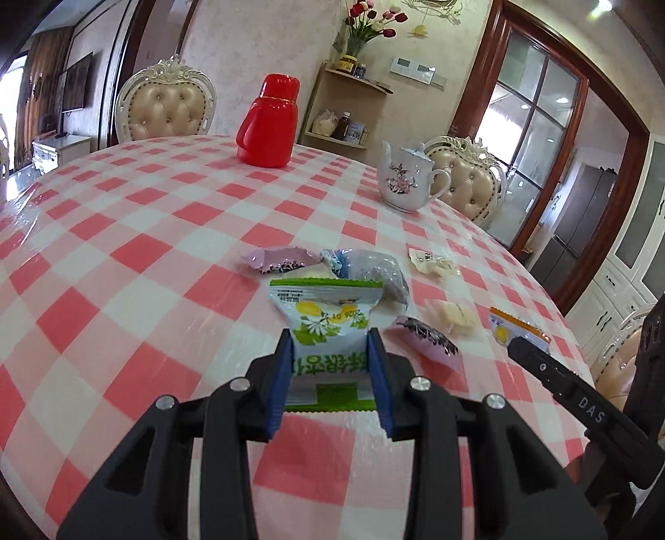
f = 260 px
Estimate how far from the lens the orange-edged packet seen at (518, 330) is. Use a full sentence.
Along the camera's viewing axis, the orange-edged packet seen at (518, 330) is 15.7 centimeters out.
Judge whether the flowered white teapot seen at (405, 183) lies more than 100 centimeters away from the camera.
nope
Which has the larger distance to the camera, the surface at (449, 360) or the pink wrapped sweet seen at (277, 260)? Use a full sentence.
Of the surface at (449, 360) and the pink wrapped sweet seen at (277, 260), the one farther from the camera is the pink wrapped sweet seen at (277, 260).
